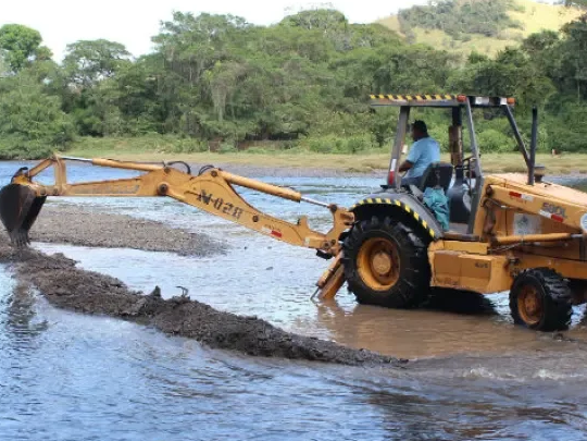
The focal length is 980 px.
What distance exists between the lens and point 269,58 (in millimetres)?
61034

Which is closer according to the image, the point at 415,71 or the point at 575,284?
the point at 575,284

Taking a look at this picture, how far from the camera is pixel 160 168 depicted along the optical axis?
1167 centimetres

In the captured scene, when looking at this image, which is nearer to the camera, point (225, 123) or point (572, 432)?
point (572, 432)

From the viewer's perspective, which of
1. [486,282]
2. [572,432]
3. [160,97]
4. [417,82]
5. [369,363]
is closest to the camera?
[572,432]

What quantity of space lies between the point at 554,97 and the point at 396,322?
134 feet

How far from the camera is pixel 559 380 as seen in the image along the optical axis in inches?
306

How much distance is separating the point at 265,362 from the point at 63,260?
19.7 ft

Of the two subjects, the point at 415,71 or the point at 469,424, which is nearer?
the point at 469,424

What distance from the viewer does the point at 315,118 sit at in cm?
5398

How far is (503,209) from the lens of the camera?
10060mm

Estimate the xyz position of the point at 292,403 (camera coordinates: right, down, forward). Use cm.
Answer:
(0, 135, 725)

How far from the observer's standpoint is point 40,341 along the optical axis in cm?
935

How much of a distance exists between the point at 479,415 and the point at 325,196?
2290 cm

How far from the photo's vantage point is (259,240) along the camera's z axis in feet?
58.3

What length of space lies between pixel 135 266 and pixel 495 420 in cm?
821

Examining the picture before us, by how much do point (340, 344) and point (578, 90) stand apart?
139 feet

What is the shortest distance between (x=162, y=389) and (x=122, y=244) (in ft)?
28.9

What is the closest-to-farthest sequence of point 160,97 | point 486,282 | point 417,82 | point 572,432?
point 572,432 < point 486,282 < point 417,82 < point 160,97

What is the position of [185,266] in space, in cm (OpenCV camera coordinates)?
(-157, 66, 1416)

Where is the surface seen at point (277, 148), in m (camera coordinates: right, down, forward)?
(-0.87, -3.97, 54.12)

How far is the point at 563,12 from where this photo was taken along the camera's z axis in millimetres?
58895

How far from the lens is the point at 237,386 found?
7.74 metres
